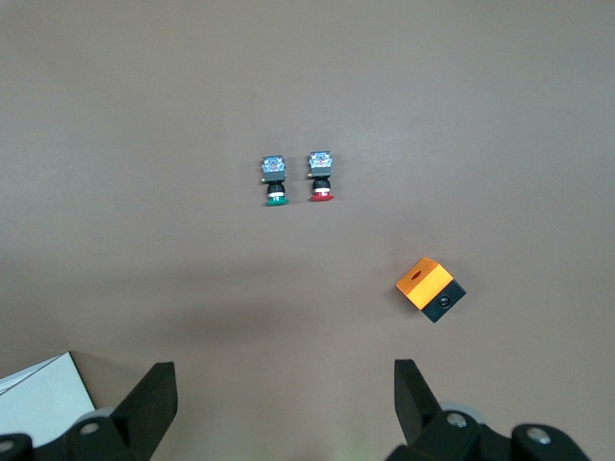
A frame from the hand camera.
Input: What distance is the spot at pixel 333,105 from the camera at?
Output: The camera is separated from the spot at pixel 333,105 by 0.620 m.
Input: For this image, determine the depth of the spot at pixel 110,31.
Output: From the lens, the spot at pixel 110,31 is about 0.605 m away.
Input: depth from camera for the spot at pixel 204,393
Output: The spot at pixel 204,393 is at a depth of 0.668 m.
Input: i need the depth for the spot at pixel 241,402
Output: In this image, the depth of the spot at pixel 241,402 is roughly 0.671 m.
